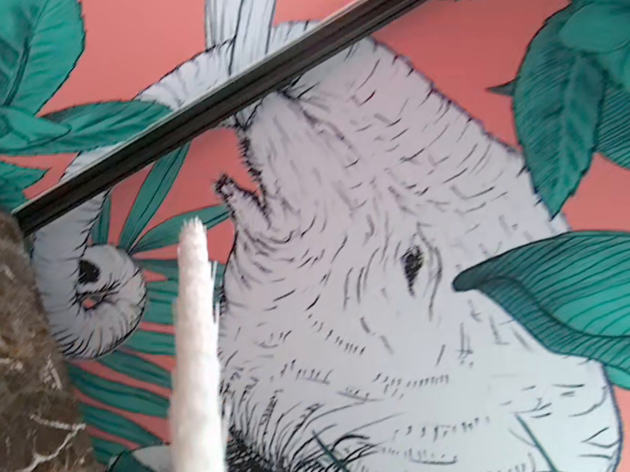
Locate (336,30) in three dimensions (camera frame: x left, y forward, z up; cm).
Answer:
(-1.8, 77.6, 26.0)

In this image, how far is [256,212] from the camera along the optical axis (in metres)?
0.76

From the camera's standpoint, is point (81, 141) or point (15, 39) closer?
point (15, 39)

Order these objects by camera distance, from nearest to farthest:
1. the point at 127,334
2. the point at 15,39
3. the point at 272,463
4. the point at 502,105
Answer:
1. the point at 15,39
2. the point at 272,463
3. the point at 127,334
4. the point at 502,105

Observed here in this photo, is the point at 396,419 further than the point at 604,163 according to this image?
No

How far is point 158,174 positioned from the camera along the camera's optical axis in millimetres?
776

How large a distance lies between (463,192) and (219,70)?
0.36 metres

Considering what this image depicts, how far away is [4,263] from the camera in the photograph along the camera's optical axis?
1.965 ft

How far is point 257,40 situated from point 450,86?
263mm

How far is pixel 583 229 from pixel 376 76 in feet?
1.04

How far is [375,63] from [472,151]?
0.577 feet

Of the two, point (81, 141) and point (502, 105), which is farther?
point (502, 105)

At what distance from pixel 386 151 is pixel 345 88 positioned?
0.11 meters

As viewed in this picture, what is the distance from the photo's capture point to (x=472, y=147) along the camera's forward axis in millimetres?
754

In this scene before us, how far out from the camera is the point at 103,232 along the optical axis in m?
0.75

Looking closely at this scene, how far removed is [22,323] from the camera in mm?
577

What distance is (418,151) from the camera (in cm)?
75.9

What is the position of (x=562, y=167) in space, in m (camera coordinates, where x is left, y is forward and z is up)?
(-0.290, 0.739, 0.073)

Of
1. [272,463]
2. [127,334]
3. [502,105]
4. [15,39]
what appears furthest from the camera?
[502,105]

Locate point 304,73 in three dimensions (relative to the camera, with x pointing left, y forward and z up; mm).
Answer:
(26, 797, 215)

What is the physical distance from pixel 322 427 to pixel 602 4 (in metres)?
0.61

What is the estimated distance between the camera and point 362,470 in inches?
26.15

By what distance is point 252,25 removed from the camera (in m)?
0.70
